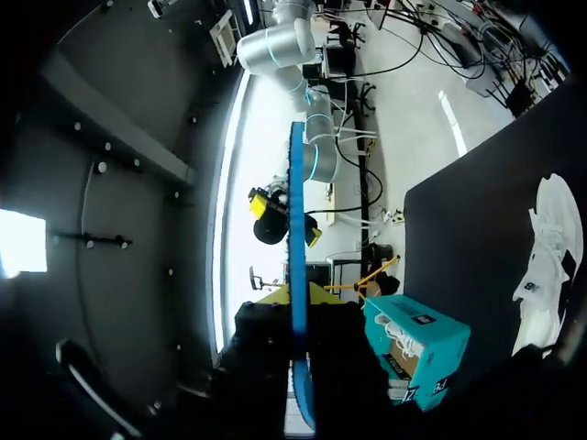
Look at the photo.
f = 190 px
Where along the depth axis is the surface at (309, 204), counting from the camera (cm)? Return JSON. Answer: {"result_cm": 323.4}
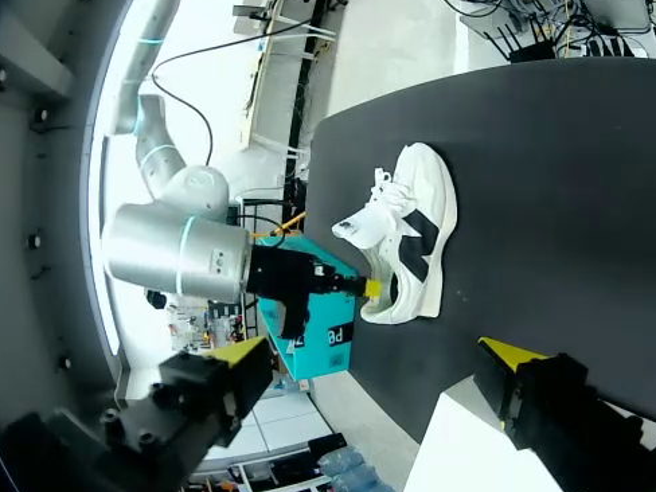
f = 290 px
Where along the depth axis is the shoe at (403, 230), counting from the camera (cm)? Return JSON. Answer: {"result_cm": 38.8}
